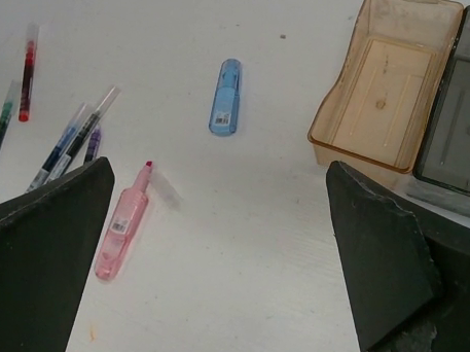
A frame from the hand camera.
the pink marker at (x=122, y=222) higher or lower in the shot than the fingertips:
lower
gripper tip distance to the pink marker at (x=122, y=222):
263 millimetres
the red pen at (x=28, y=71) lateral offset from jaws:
left by 254 millimetres
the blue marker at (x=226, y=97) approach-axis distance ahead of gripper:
199 millimetres
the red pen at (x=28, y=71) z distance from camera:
497 millimetres
